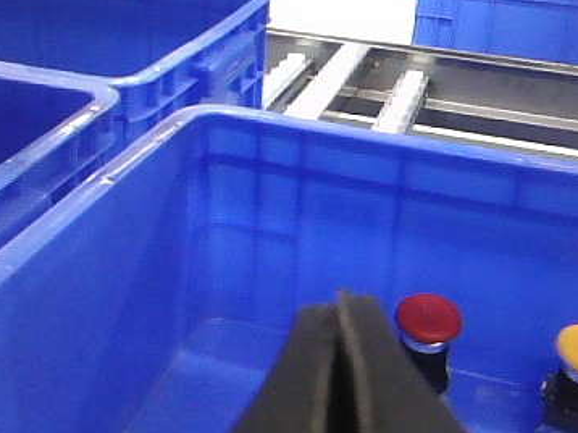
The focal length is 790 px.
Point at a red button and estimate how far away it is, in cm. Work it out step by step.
Location: (427, 315)
Edge pixels: (396, 319), (460, 319)
Size in pixels = 460 - 396 = 64 px
True size ~ 3.6 cm
Distance from the camera = focal length * true size / size in pixels = 790 * 3.6 / 64 = 44.4 cm
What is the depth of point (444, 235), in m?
0.466
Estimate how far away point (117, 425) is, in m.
0.434
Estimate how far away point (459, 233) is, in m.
0.463
